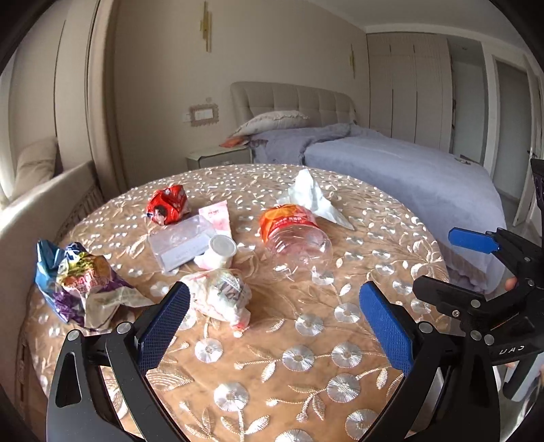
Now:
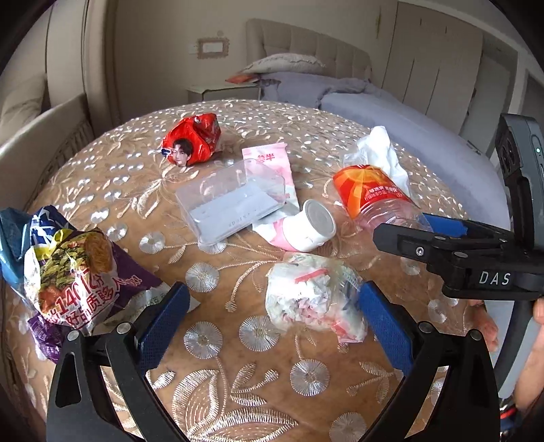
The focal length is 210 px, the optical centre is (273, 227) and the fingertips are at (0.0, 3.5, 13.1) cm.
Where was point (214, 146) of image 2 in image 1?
[180, 209]
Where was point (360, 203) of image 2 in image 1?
[267, 234]
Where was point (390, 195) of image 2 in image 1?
[290, 223]
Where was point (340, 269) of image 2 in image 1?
[221, 274]
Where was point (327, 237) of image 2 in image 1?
[226, 257]
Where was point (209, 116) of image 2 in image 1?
[177, 187]
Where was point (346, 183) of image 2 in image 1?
[264, 222]
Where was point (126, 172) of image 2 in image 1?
[125, 230]
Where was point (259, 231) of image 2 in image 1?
[195, 260]
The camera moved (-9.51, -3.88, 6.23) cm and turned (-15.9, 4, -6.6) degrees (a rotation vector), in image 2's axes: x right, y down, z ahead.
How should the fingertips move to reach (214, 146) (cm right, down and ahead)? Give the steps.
In image 1: (180, 209)
Lens distortion: too large to triangulate
Depth by eye ≈ 22.5 cm
Right of the camera ≈ -6.9 cm
Down from the camera ≈ -9.5 cm
Offset = (right, down, depth) − fingertips = (-6.9, -9.5, 22.5) − (0.0, 3.5, 13.1) = (-6.9, -13.0, 9.4) cm
If I closed now, would that point be between the fingertips? no
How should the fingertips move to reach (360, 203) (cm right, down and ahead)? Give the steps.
In image 1: (267, 234)
Lens distortion: small
Without the rotation = (267, 234) rotated by (15.9, -4, 6.6) degrees = (254, 173)
Disparity in x = 254 − 360 = -106 px
Pixels from centre = 254 − 273 = -19 px
Depth = (focal length × move right − pixels from centre × move ahead) / disparity = (210 × (-9.51) − (-19) × 6.23) / (-106) = (-1997.1 − (-118.37)) / (-106) = -1878.73 / (-106) = 17.7 cm
Right of the camera ≈ 7.9 cm
Down from the camera ≈ -2.2 cm
Offset = (right, down, depth) − fingertips = (7.9, -2.2, 17.7) − (0.0, 3.5, 13.1) = (7.9, -5.7, 4.6) cm
If I closed now, would that point be between the fingertips? no
